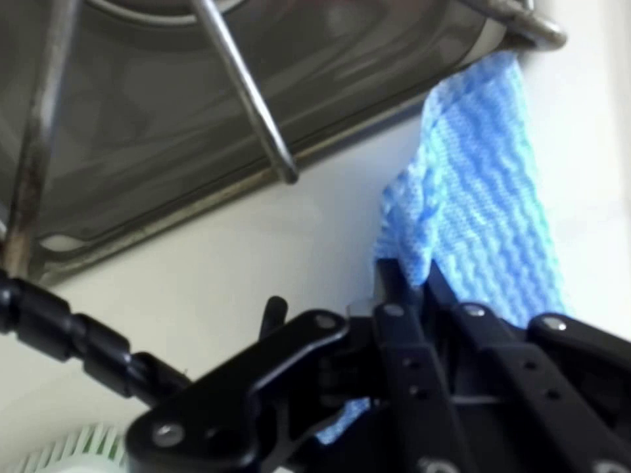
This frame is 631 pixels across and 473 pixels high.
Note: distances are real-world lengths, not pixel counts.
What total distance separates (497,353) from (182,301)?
0.142 metres

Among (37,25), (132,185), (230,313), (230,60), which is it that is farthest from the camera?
(230,313)

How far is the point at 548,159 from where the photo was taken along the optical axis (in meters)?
0.205

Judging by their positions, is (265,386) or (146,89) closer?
(265,386)

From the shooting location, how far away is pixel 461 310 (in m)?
0.126

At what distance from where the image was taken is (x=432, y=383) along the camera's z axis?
91 mm

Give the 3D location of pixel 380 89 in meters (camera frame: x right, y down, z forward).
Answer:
(0.025, -0.056, 0.184)

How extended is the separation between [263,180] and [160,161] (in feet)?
0.130

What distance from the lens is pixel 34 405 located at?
217mm

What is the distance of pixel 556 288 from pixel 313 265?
0.095 metres

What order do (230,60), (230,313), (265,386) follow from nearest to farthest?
(265,386), (230,60), (230,313)

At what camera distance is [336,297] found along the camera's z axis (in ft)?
0.711

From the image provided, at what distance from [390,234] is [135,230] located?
101 mm

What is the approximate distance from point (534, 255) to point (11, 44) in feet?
0.626

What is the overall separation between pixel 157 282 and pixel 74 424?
85 mm

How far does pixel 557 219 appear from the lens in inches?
8.63

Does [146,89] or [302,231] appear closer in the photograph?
[146,89]

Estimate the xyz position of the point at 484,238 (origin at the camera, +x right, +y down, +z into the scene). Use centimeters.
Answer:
(5.8, 0.1, 16.5)

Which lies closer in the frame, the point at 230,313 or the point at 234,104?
the point at 234,104

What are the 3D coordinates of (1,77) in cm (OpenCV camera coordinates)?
(-10.7, -5.4, 16.5)

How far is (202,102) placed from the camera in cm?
17.7

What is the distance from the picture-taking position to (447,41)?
18.1 cm

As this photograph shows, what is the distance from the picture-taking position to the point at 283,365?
0.102m
